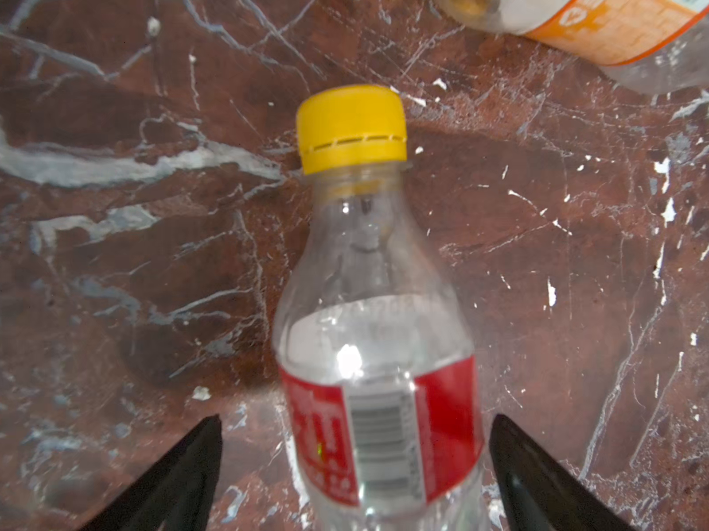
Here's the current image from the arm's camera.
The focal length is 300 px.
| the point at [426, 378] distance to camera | 6.7 cm |
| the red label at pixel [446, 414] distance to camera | 7.0 cm |
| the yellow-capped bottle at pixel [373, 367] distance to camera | 6.7 cm |
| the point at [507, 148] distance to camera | 13.2 cm |
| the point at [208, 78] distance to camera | 10.0 cm |
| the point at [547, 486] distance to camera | 6.7 cm |
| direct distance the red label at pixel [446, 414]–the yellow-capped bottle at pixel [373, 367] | 2.1 cm |
